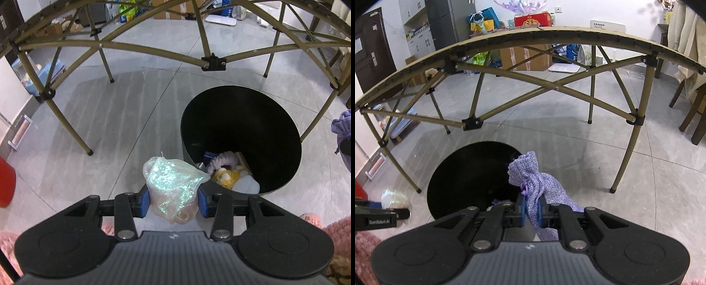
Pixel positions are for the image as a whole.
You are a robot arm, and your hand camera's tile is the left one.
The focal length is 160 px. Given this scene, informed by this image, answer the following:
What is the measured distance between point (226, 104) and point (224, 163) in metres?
0.148

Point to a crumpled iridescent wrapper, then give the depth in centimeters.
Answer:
(173, 186), 12.6 centimeters

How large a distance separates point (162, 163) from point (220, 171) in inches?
10.75

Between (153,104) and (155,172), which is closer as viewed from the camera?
(155,172)

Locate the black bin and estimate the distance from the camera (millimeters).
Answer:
(282, 131), 279 millimeters

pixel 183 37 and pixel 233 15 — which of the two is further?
pixel 233 15

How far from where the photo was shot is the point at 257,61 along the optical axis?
0.828m

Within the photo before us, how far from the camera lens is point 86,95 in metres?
0.743

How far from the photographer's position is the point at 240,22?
50.20 inches

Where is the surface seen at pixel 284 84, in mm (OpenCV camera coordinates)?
(604, -338, 710)

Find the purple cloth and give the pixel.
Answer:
[341,127]

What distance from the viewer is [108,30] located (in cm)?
133.0

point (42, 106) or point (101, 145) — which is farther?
point (42, 106)

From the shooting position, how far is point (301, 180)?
456mm

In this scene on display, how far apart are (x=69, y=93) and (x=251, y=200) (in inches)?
39.81

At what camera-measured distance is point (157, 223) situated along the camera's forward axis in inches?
17.09

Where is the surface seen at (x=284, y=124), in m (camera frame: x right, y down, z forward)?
(0.217, -0.042, 0.271)

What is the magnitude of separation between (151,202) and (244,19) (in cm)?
213.7

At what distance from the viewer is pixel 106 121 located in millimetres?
636

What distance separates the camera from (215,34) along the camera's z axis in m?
1.048
